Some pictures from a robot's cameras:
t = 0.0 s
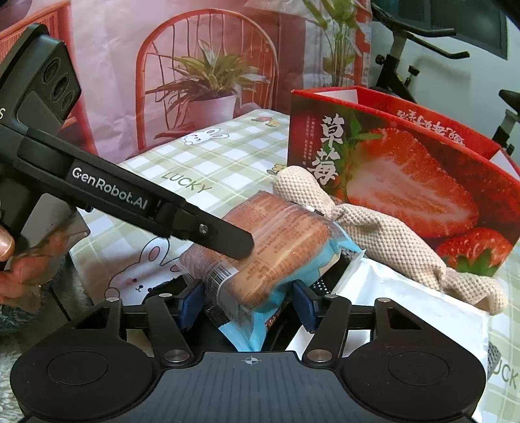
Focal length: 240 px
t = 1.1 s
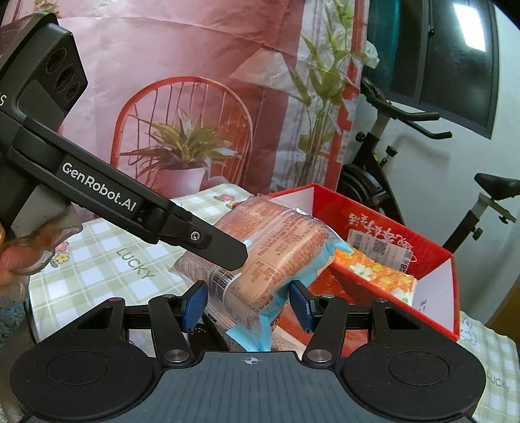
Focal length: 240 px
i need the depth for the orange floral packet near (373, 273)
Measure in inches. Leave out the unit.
12.9

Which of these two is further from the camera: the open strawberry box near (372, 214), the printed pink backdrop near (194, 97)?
printed pink backdrop

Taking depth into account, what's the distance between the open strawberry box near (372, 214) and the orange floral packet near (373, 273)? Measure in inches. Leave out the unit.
4.8

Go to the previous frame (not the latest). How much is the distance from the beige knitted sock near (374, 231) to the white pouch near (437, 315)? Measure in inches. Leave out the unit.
3.7

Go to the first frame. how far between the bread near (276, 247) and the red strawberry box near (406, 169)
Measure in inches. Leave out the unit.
6.7

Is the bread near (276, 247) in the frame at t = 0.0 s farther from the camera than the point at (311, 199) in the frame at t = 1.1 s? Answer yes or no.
No

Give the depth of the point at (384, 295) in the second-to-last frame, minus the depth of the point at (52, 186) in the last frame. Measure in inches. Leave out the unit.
3.2

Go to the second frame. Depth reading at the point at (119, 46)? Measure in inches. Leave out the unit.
14.8

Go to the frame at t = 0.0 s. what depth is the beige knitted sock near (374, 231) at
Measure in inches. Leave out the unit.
7.8

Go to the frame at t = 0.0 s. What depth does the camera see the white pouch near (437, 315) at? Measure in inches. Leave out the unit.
5.1

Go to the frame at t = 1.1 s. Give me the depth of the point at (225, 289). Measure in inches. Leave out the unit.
5.4

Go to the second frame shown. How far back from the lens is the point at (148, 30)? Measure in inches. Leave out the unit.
15.3

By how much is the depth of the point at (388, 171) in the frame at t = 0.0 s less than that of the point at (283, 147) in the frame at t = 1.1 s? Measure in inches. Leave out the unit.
23.3

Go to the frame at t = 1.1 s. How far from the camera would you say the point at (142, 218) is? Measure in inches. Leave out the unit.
3.4

